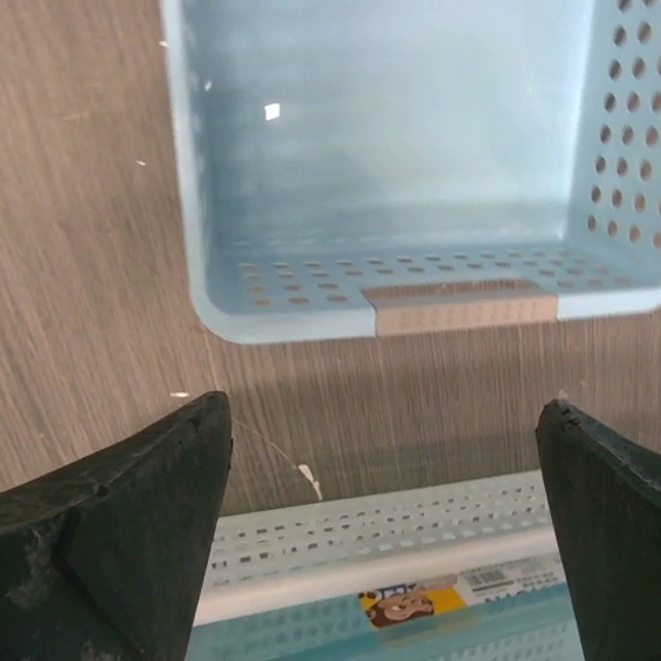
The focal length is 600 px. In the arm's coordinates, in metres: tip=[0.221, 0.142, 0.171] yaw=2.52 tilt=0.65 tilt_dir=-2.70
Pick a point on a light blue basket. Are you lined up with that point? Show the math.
Light blue basket: at (444, 150)
Where the gripper would land, going straight down: (315, 329)
Error right in the image: about 0.087 m
Error up in the image: about 0.060 m
Image right, in the arm's axes = (cos(yaw), sin(yaw)) = (cos(2.52), sin(2.52)) = (-0.813, 0.582)
Image up, in the arm's axes = (-sin(yaw), cos(yaw)) = (-0.582, -0.813)
Move = error right * image right + error up * image up = 0.087 * (-0.813, 0.582) + 0.060 * (-0.582, -0.813) = (-0.106, 0.002) m
New position = tip + move = (0.221, 0.142) + (-0.106, 0.002) = (0.115, 0.144) m
Length of the move = sqrt((-0.106)^2 + 0.002^2) = 0.106 m
Lined up (within 0.02 m)? 0.106 >= 0.02, so no
